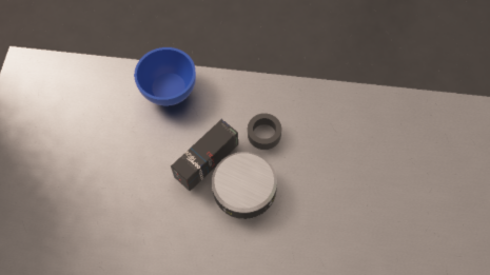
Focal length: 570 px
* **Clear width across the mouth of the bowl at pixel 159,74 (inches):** 3.1
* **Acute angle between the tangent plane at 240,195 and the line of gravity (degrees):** 90
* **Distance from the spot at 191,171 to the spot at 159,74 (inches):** 7.1
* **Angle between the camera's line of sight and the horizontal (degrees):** 64
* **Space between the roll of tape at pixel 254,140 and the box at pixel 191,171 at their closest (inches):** 0.6
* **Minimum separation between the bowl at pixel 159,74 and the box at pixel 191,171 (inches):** 2.5
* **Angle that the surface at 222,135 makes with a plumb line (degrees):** 89
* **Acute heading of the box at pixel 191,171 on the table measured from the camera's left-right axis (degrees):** 47
